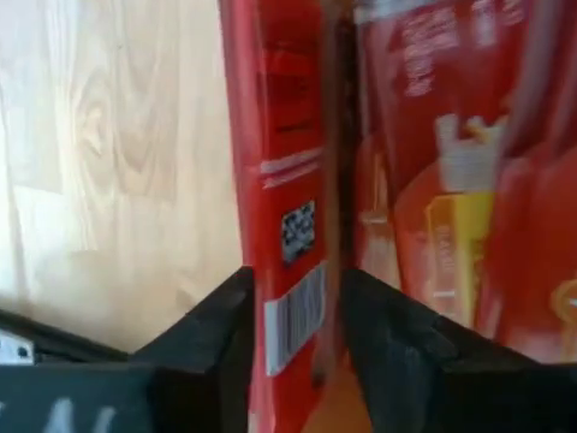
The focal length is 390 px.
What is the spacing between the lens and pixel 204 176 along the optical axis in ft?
0.756

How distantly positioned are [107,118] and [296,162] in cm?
16.9

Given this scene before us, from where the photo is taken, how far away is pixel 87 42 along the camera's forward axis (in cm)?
22.6

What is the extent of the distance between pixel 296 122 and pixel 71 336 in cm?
28.3

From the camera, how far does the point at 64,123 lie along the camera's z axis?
0.247m

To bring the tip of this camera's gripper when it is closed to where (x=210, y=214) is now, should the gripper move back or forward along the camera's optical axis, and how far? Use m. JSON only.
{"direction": "forward", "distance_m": 0.127}

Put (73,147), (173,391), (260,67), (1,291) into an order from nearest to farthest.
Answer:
(173,391) → (260,67) → (73,147) → (1,291)

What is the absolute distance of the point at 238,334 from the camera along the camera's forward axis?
0.072m

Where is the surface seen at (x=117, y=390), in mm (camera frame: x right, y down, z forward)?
(-16, 16, 34)

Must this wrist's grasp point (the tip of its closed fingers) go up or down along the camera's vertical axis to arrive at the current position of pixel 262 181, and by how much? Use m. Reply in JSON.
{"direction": "up", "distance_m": 0.030}

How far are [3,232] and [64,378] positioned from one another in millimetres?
332

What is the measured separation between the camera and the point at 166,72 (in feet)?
0.716

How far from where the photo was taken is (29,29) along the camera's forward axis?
235 mm

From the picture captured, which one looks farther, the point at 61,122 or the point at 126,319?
the point at 126,319

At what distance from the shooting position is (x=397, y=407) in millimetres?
73

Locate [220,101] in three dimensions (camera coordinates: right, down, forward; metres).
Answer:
(-0.038, -0.063, 0.214)

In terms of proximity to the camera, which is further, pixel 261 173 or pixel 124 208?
pixel 124 208

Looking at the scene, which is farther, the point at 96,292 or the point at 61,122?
the point at 96,292

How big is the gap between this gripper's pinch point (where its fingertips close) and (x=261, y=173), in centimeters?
3.4

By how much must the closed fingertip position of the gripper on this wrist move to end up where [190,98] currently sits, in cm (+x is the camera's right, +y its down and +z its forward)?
(-5.9, -8.7, 10.9)

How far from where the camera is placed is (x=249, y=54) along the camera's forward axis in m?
0.102

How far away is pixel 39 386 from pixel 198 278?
0.224 meters

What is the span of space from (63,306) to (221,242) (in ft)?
0.523

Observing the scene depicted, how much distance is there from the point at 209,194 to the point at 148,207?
1.83 inches

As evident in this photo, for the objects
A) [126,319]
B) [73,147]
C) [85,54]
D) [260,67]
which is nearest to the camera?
[260,67]

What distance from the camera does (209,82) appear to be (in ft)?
0.699

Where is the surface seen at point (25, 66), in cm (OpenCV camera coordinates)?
(-17.2, -9.8, 24.3)
